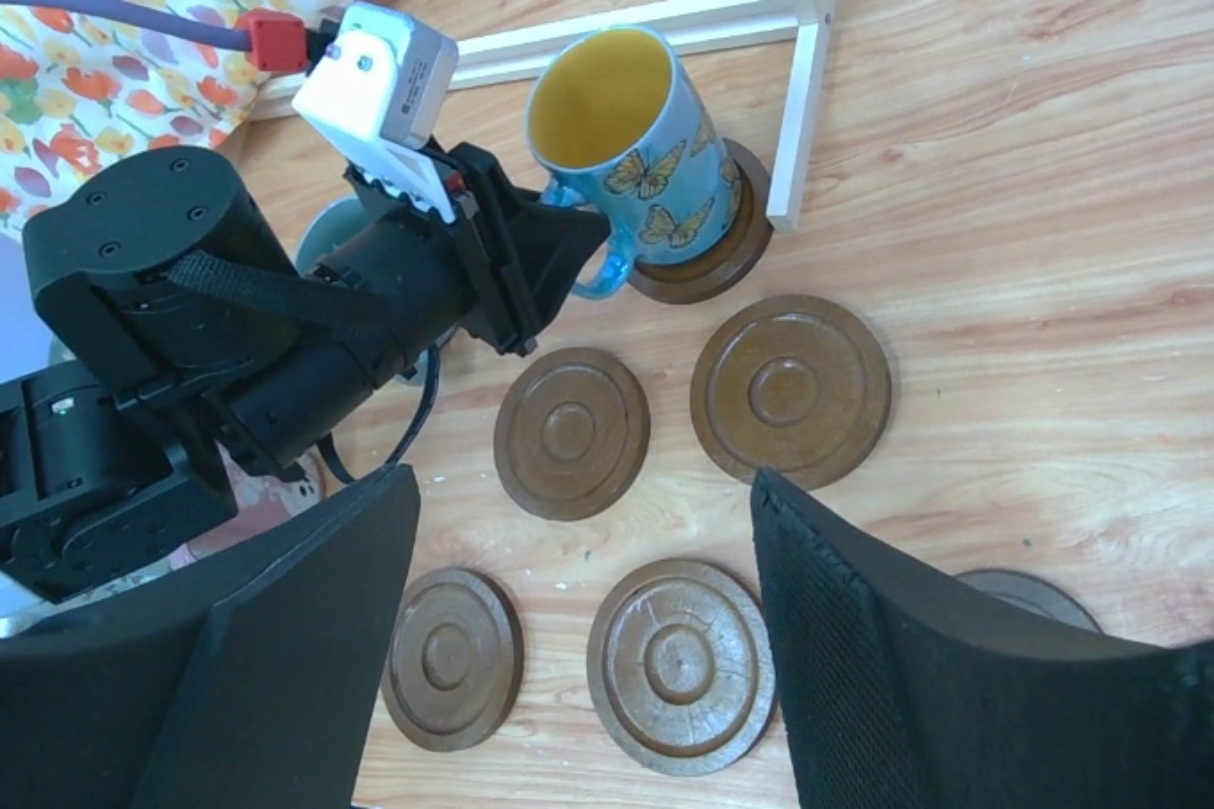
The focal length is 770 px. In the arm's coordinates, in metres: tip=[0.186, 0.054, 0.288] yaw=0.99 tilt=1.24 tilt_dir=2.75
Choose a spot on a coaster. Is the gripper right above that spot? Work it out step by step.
Coaster: at (788, 376)
Spot straight below the gripper: (866, 574)
Gap right in the picture ≈ -0.029 m
Gap up in the picture ≈ 0.106 m
Picture right, in the arm's axes = (cos(yaw), sin(yaw)) = (cos(0.99), sin(0.99)) = (0.549, 0.836)
Picture up, in the arm's axes = (-sin(yaw), cos(yaw)) = (-0.836, 0.549)
Move = gap right × picture right + gap up × picture up = -0.029 × (0.549, 0.836) + 0.106 × (-0.836, 0.549) = (-0.105, 0.034) m
New position = tip + move = (0.186, 0.054) + (-0.105, 0.034) = (0.081, 0.088) m
Length of the move = √((-0.105)² + 0.034²) = 0.110 m
Lined up (within 0.02 m)? 0.110 ≥ 0.02, so no
